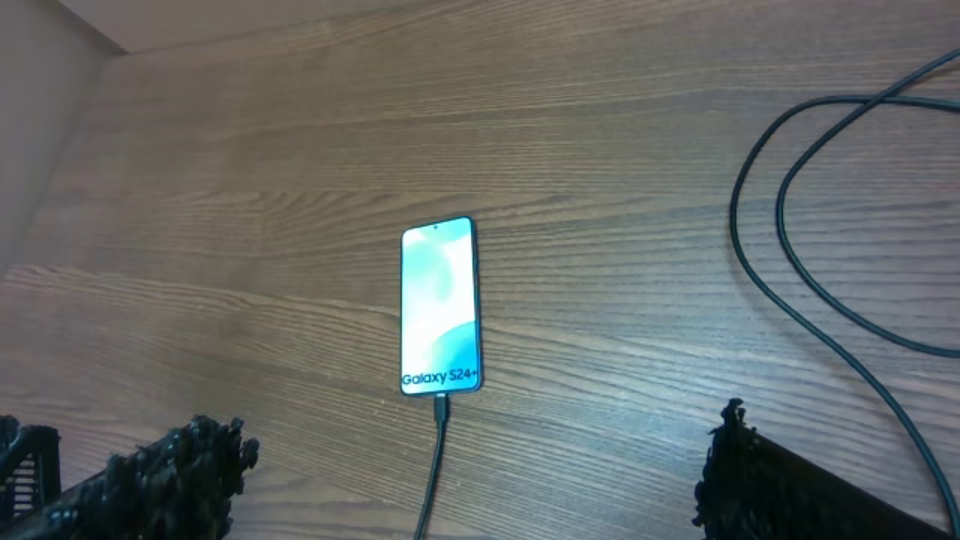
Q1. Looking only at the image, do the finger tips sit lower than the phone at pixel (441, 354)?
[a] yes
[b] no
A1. a

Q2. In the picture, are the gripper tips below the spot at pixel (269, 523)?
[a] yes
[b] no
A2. b

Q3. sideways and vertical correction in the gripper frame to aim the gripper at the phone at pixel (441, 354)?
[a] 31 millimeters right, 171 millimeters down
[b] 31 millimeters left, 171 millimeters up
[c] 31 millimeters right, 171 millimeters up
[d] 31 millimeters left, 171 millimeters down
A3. d

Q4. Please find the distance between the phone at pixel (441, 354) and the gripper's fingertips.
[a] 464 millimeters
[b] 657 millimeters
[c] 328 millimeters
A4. c

